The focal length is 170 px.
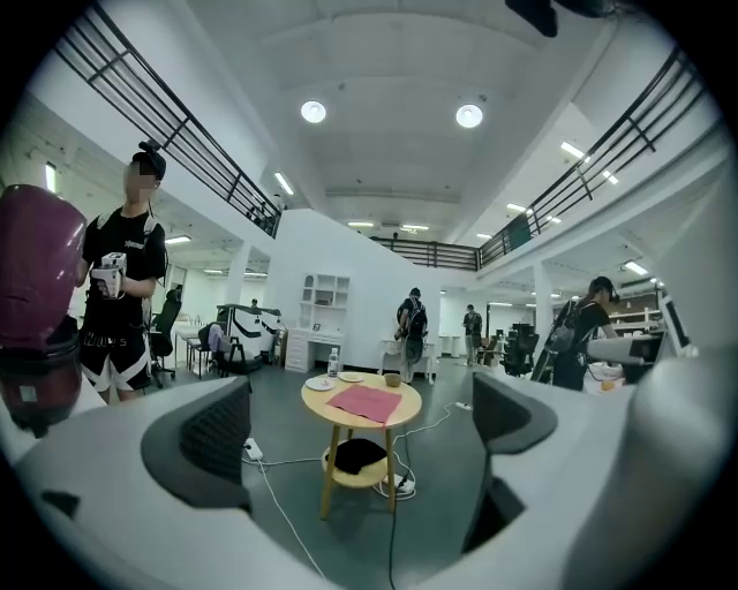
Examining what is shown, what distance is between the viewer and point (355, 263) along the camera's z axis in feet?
12.011

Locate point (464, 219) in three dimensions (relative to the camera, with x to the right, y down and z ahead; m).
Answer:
(3.639, -2.843, 5.787)

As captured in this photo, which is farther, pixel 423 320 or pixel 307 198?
pixel 307 198

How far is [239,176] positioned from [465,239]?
7237 millimetres

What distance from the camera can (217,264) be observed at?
4367 millimetres

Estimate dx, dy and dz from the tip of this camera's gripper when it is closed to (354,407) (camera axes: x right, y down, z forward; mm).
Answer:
(-65, 424, 543)

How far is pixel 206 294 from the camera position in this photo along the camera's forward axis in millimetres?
4309

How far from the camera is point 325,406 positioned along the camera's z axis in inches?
24.81

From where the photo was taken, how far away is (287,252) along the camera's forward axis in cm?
377.4

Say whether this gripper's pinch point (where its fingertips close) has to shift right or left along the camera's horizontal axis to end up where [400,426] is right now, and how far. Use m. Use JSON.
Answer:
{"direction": "right", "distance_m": 0.335}

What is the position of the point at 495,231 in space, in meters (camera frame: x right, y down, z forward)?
(4.777, -2.384, 5.450)

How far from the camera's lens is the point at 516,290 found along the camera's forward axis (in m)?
4.873

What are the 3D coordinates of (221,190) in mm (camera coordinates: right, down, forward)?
(-2670, -1900, 2322)

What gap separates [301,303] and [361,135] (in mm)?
4400

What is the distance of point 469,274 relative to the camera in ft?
17.255

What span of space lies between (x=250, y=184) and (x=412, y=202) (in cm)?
519.3

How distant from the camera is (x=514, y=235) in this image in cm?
349.0

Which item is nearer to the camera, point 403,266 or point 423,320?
point 423,320

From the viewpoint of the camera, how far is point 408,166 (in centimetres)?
436.1

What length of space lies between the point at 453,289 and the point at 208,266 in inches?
331.21

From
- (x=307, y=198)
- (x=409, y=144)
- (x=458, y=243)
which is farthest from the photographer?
(x=458, y=243)

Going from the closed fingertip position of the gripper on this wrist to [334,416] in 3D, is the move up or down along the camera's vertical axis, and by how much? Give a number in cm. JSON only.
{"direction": "down", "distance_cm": 40.6}

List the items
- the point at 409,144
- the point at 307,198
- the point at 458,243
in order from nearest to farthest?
the point at 409,144, the point at 307,198, the point at 458,243

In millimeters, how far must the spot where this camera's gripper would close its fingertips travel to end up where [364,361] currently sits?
3532

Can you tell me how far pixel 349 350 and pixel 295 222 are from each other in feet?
10.740

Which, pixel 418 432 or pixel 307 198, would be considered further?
pixel 307 198

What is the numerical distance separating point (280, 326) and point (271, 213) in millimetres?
2860
